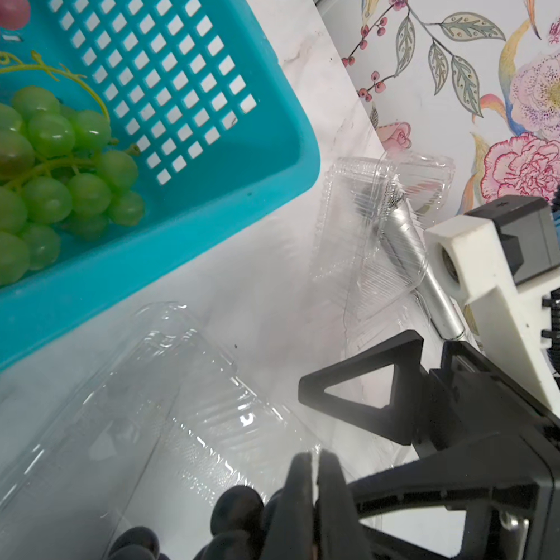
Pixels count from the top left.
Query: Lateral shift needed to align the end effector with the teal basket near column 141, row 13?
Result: 3.6 in to the left
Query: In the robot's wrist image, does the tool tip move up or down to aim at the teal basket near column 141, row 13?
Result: up
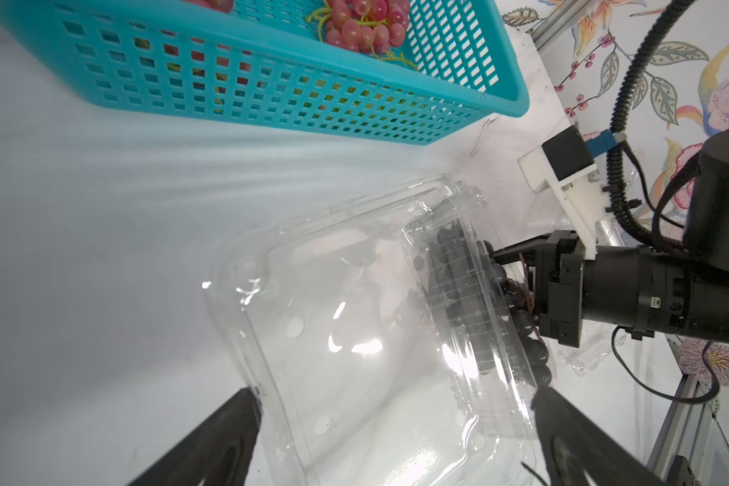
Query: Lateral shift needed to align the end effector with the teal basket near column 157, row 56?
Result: 4.6 in to the left
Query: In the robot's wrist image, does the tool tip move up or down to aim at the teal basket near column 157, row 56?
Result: up
